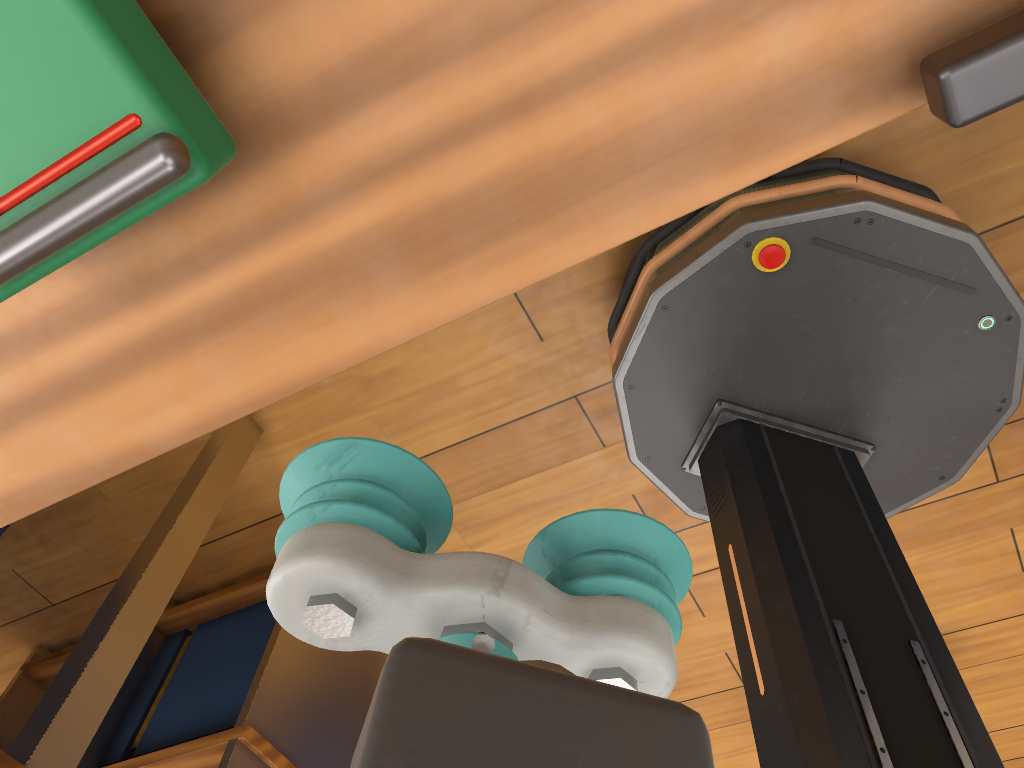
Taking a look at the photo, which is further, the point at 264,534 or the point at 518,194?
the point at 264,534

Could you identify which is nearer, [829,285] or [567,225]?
[567,225]

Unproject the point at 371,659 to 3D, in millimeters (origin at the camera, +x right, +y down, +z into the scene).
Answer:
(-304, 596, 1714)

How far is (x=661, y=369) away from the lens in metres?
1.112

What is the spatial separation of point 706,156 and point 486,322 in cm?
98.5

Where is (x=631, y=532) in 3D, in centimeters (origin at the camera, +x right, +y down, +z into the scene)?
(2.2, 2.7, 14.5)

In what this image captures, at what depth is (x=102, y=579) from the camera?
181.5 cm

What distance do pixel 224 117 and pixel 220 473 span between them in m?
1.082

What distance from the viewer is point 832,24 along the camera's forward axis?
1.212 ft

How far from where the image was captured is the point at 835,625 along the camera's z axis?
82.6 cm

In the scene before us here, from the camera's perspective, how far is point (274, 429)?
1543 mm

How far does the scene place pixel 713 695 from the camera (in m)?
1.891

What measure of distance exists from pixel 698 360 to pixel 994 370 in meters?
0.398

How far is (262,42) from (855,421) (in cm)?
99.3

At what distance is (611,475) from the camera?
5.076 ft

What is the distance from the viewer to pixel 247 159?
16.70 inches

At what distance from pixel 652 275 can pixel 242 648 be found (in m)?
1.120

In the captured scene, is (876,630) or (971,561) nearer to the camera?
(876,630)

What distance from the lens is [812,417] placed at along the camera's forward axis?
1138 millimetres

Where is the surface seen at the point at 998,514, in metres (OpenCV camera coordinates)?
(0.942, 0.253, 1.534)

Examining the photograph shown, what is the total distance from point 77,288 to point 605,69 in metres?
0.333

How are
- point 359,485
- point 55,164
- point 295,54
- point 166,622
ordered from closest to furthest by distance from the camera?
point 359,485
point 55,164
point 295,54
point 166,622

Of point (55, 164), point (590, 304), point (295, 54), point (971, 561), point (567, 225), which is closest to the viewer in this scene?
point (55, 164)
